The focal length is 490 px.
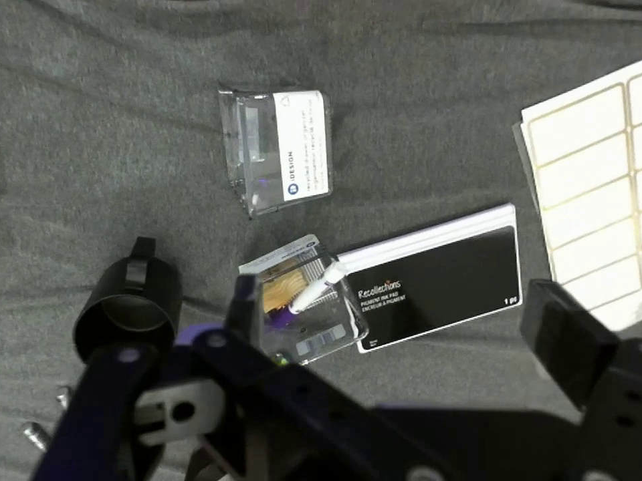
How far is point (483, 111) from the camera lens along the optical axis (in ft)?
1.622

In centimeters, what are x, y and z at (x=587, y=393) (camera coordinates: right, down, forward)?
(6.9, 4.0, 12.9)

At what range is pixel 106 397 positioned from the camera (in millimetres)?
93

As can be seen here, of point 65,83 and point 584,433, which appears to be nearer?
point 584,433

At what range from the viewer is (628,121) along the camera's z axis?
531 millimetres

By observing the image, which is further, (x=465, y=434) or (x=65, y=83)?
(x=65, y=83)

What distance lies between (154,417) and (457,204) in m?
0.469

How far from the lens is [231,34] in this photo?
43.1 centimetres

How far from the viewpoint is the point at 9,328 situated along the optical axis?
1.660 feet

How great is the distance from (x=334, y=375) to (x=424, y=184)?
255 mm

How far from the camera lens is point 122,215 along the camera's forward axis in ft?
1.583

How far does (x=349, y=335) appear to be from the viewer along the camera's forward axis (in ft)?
1.771

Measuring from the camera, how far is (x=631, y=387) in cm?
9.5

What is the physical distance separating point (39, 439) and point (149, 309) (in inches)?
8.86

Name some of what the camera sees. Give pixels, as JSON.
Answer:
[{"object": "small clear storage box", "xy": [253, 143]}]

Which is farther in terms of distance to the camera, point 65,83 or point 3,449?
point 3,449

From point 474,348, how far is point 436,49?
1.176 ft

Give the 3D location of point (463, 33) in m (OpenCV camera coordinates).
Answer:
(0.130, -0.190, 0.456)
